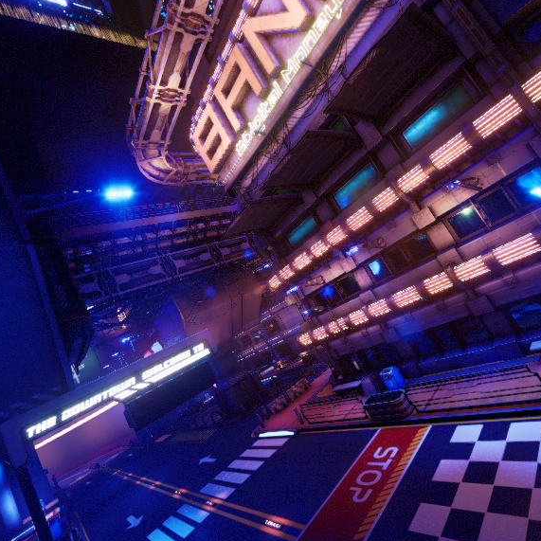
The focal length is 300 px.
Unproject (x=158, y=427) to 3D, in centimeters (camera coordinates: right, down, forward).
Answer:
(-1878, 2659, 5215)

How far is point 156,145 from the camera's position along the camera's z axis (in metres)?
26.0

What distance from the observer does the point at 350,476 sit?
1169cm

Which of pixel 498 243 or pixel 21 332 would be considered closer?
pixel 21 332

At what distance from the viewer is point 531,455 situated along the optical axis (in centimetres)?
808

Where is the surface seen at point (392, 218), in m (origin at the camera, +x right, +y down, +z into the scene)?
(6.33, -2.69, 15.37)

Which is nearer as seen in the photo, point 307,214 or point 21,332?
point 21,332

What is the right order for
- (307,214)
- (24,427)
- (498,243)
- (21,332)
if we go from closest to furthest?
(24,427) < (21,332) < (498,243) < (307,214)

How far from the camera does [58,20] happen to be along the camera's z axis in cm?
6579

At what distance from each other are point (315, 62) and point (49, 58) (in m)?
69.5

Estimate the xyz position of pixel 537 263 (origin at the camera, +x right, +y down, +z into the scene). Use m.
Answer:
(10.63, -0.27, 11.61)

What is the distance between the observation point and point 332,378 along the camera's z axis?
22.7 meters

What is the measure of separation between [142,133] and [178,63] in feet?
19.6

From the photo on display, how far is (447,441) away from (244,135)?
1910 cm

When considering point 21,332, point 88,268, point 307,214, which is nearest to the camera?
point 21,332

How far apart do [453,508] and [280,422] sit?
15.3 metres

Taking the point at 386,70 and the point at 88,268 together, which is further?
the point at 88,268

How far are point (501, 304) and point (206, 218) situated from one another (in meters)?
24.6

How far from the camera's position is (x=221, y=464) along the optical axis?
816 inches

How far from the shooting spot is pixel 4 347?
7541 mm

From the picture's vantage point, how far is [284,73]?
1635cm

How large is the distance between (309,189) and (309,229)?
3.37m

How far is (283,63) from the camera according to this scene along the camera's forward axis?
640 inches
